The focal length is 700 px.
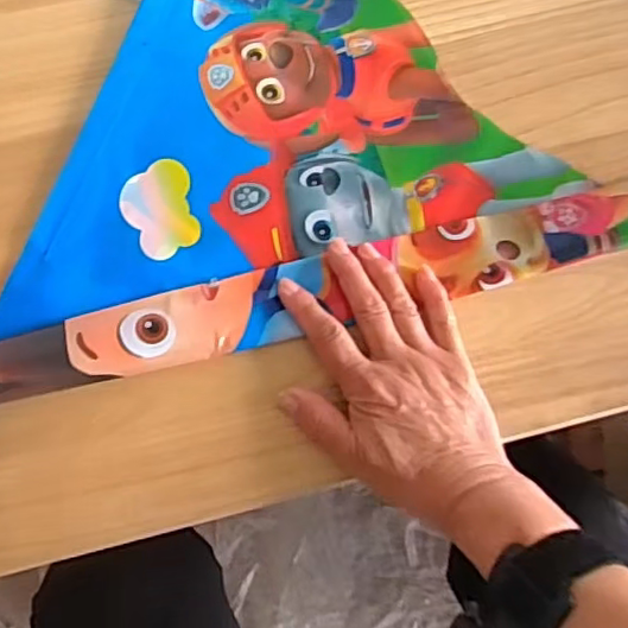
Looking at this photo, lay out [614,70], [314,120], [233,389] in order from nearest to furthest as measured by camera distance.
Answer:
1. [233,389]
2. [314,120]
3. [614,70]

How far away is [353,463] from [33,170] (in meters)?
0.279

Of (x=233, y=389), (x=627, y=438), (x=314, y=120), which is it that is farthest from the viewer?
(x=627, y=438)

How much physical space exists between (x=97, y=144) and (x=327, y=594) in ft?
2.159

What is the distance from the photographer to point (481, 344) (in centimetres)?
47.3

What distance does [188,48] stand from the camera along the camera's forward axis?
48.1cm

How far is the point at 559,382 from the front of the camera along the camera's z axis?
0.478 meters

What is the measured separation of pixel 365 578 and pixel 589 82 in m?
0.642

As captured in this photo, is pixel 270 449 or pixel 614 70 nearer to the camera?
pixel 270 449

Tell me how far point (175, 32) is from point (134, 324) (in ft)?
0.723

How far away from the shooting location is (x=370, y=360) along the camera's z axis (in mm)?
446

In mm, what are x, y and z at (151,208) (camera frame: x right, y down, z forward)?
(-110, -73, 453)

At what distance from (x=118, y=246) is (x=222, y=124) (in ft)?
0.375

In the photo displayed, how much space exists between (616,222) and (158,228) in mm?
298

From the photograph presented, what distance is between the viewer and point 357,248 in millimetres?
467

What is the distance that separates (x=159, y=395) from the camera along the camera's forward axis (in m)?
0.428

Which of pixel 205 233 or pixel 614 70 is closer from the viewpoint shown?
pixel 205 233

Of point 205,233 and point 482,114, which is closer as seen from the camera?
point 205,233

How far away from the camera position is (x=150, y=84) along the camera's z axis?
470 millimetres

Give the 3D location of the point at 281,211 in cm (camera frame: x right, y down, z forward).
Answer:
(-2.3, -7.2, 47.0)

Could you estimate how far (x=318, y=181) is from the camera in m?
0.480

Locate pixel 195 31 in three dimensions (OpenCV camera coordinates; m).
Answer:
(-0.088, -0.212, 0.485)

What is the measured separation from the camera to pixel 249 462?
0.437 m
